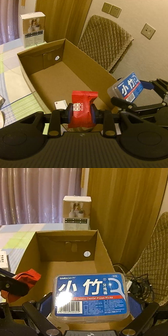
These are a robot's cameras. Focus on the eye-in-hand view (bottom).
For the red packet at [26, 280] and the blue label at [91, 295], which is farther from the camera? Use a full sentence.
In terms of distance to the camera, between the red packet at [26, 280] and the blue label at [91, 295] the larger belongs to the red packet.
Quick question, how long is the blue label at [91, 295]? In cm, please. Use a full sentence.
In real life, the blue label at [91, 295] is about 6.7 cm long.
